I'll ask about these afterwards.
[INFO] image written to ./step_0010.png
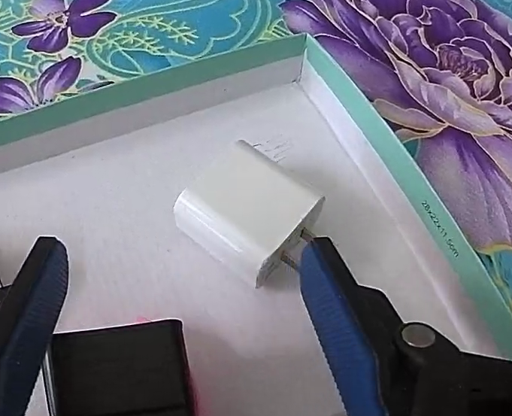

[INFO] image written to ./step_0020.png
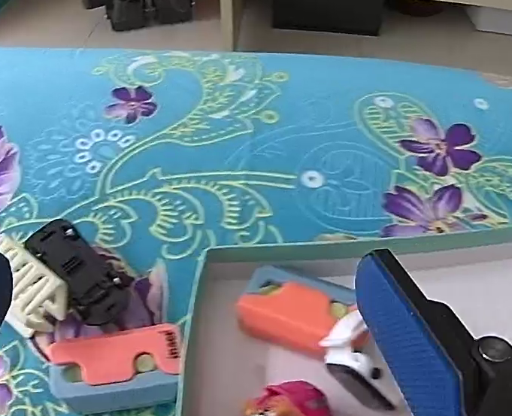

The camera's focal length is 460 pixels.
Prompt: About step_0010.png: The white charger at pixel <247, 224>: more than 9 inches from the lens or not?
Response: no

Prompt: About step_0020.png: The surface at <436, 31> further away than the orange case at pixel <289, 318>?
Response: yes

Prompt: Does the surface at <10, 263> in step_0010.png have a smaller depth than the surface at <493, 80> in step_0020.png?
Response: yes

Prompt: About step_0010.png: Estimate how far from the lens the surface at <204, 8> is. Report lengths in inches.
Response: 10.2 inches

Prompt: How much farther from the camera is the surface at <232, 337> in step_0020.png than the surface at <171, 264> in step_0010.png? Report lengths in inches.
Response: 2.4 inches

